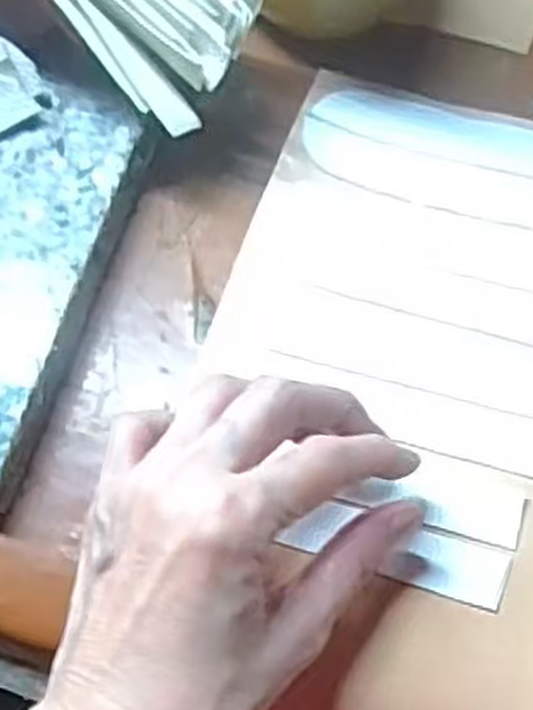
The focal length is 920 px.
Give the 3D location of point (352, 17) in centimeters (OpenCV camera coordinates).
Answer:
(3.7, -13.4, 40.8)

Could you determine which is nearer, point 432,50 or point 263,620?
point 263,620

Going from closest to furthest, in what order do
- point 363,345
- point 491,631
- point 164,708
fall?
point 164,708 → point 491,631 → point 363,345

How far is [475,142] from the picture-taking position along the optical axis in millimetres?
390

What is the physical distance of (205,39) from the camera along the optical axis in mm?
353

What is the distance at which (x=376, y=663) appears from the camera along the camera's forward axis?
0.30 m

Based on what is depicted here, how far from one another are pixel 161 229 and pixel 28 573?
0.14 m

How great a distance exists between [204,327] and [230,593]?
0.14 m

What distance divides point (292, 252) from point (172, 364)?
0.208ft

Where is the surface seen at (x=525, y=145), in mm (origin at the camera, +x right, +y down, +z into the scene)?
(106, -83, 386)

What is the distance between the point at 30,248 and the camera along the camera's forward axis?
35.9 cm

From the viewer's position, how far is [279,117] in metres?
0.39

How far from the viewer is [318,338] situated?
355mm

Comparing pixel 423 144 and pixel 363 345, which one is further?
pixel 423 144

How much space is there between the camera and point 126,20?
355 millimetres

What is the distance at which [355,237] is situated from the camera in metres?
0.37

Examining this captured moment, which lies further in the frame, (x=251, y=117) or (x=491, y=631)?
(x=251, y=117)

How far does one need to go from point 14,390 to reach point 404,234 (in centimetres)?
15.8

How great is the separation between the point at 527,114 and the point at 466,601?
20.6 cm

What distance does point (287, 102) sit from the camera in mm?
394

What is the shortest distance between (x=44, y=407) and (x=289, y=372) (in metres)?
0.09

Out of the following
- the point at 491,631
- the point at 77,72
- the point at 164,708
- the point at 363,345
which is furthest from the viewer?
the point at 77,72

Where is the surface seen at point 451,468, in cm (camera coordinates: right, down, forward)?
(6.7, 4.0, 32.6)
